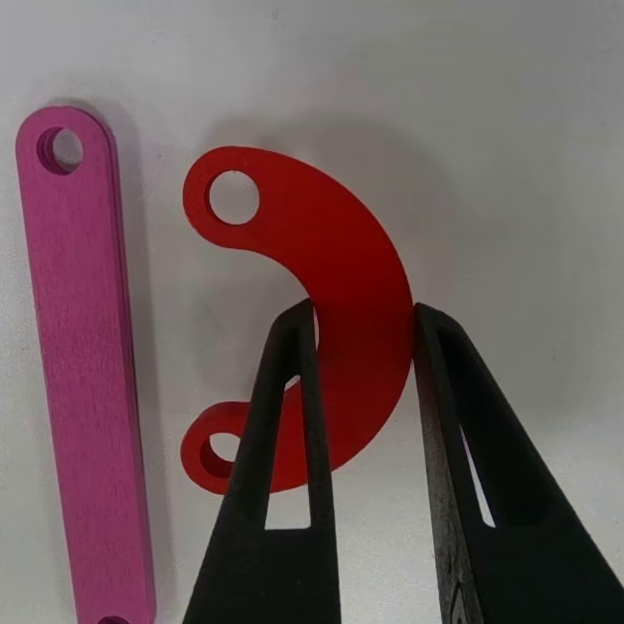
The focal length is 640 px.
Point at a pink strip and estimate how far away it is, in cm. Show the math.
Pixel: (83, 377)
Opposite edges: (46, 386), (135, 377)
Span in pixels = sqrt((135 - 46)^2 + (386 - 377)^2) = 89 px
True span ≈ 2.0 cm
Distance = focal length * true span / span in pixels = 640 * 2.0 / 89 = 14.4 cm
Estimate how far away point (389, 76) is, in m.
0.13
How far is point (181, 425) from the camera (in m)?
0.15
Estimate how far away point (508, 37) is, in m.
0.13
